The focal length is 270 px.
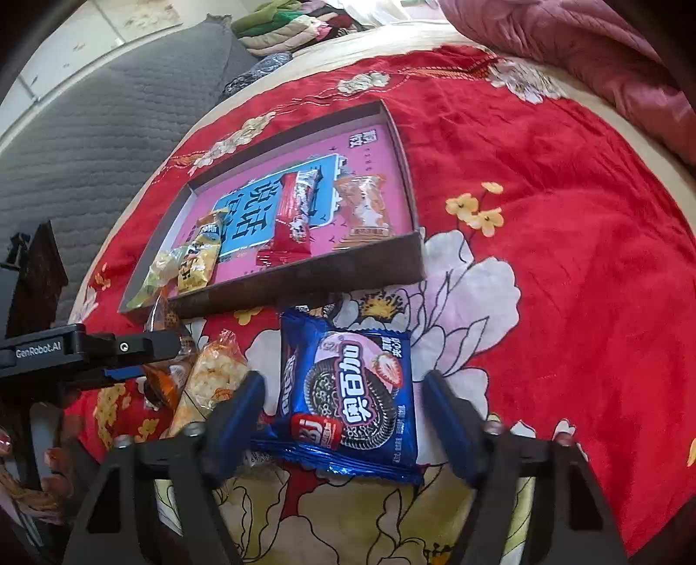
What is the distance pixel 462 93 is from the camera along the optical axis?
23.6cm

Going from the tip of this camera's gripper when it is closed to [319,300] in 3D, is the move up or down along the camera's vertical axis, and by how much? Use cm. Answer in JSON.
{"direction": "up", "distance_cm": 3.9}

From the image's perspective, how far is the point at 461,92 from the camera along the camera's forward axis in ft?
0.779

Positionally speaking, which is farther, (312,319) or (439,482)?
(312,319)

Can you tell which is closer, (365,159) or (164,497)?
(164,497)

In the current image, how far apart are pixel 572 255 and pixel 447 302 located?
0.271 ft

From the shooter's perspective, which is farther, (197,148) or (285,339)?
(197,148)

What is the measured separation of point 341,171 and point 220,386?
20.8 cm

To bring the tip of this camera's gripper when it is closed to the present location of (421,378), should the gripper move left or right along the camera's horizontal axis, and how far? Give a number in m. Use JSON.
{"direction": "right", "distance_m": 0.035}

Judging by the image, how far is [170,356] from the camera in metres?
0.138

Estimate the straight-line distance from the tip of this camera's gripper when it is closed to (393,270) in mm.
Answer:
63

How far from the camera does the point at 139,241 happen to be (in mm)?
321

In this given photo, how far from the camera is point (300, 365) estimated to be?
0.349ft

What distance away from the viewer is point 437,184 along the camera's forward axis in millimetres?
181

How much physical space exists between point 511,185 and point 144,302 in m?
0.337

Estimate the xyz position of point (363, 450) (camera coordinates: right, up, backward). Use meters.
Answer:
(0.007, -0.057, -0.093)

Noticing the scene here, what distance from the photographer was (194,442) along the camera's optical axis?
0.209 feet

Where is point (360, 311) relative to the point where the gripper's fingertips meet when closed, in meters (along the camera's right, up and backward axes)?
(0.008, 0.032, -0.025)

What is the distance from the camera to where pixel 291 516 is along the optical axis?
0.102 m

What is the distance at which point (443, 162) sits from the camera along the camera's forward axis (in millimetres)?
189

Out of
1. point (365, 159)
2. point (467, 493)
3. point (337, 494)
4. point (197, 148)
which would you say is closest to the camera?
point (467, 493)

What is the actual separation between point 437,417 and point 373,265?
0.084 metres

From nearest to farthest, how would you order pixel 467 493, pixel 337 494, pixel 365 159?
pixel 467 493 < pixel 337 494 < pixel 365 159

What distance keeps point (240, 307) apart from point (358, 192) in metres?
0.114

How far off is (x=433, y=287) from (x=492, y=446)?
91 mm

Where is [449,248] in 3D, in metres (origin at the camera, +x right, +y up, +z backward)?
(0.063, 0.034, -0.150)

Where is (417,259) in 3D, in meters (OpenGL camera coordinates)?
(0.039, 0.024, -0.138)
